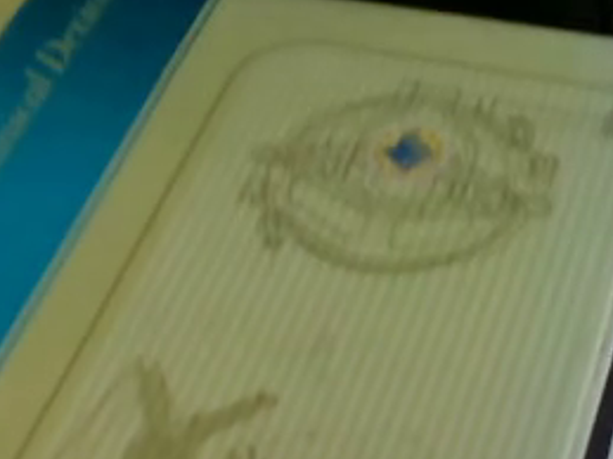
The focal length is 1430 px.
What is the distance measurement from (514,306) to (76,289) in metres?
0.087

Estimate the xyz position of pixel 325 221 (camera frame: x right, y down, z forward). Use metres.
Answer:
(0.004, -0.002, 0.298)

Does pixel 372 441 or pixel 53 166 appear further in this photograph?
pixel 53 166

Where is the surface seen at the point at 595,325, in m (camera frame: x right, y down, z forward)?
(0.056, 0.019, 0.275)

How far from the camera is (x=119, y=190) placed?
1.017 ft

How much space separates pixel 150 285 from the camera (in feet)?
0.958

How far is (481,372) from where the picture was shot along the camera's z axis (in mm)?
270

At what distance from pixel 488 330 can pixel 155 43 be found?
0.369ft

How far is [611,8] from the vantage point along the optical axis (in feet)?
1.131

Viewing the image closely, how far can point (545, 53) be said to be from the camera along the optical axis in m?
0.323

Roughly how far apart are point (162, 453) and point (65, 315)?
1.56 inches

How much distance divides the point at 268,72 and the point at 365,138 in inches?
1.21

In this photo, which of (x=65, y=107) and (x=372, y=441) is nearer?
(x=372, y=441)

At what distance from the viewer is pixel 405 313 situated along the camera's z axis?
0.921 ft

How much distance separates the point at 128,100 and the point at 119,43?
0.063 feet

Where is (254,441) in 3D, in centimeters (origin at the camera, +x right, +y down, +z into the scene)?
(-1.0, 3.9, 26.5)

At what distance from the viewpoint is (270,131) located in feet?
1.037

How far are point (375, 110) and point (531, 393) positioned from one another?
0.081 m

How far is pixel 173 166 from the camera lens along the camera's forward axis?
313 mm

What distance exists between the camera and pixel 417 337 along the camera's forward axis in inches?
10.89

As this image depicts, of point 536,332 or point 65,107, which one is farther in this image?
point 65,107
